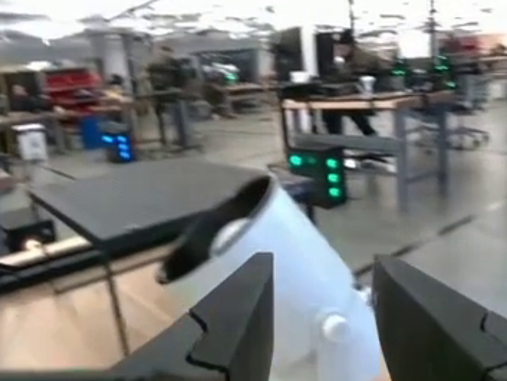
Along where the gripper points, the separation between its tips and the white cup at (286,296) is 15.4 cm.
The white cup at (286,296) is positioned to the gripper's left.
